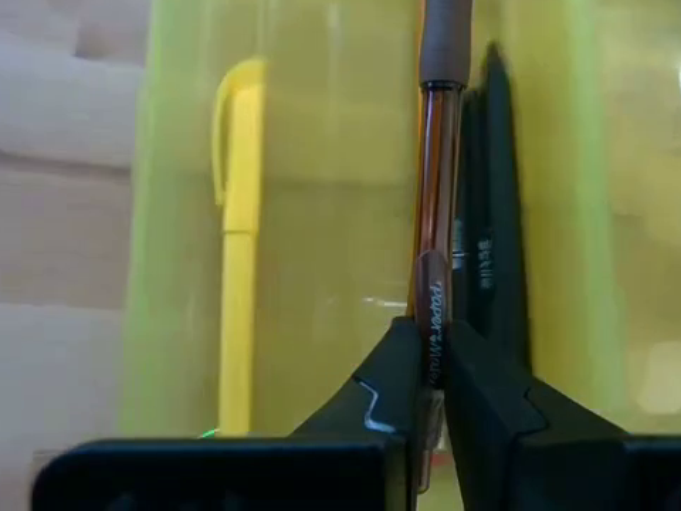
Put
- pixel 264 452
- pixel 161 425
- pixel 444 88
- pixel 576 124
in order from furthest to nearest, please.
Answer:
pixel 576 124 > pixel 161 425 > pixel 444 88 > pixel 264 452

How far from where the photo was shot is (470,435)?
0.234ft

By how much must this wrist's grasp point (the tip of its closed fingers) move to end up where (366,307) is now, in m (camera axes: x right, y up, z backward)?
(-0.012, 0.001, -0.060)

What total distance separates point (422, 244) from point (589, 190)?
0.341 ft

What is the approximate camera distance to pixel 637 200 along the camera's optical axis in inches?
7.44

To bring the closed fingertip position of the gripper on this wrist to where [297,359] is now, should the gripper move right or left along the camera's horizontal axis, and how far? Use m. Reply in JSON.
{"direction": "left", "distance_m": 0.036}

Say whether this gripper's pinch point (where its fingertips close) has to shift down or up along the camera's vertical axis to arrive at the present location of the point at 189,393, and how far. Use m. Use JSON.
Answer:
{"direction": "down", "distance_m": 0.026}

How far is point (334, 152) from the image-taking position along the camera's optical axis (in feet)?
0.577

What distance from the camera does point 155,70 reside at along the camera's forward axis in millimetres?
177

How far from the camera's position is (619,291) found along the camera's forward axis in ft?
0.594

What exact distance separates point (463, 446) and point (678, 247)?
17.5cm

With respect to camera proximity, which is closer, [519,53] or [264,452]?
[264,452]

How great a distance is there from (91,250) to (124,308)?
0.023 meters

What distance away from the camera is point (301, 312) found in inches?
6.49

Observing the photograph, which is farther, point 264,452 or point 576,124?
point 576,124

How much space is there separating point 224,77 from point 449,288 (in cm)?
12.6

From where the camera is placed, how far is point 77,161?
0.168m

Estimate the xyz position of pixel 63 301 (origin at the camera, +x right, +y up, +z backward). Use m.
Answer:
(-0.091, -0.015, -0.160)

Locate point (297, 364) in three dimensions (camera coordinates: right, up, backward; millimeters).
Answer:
(-15, -38, -162)

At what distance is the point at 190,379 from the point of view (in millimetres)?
160

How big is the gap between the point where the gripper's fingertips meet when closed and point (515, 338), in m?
0.067

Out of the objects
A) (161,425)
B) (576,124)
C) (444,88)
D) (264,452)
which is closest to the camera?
(264,452)

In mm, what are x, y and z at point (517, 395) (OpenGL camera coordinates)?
(26, -21, -66)

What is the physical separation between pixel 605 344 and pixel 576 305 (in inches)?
0.63

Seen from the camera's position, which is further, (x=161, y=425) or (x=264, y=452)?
(x=161, y=425)

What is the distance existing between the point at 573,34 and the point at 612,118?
0.132 feet

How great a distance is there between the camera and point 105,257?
16.4 cm
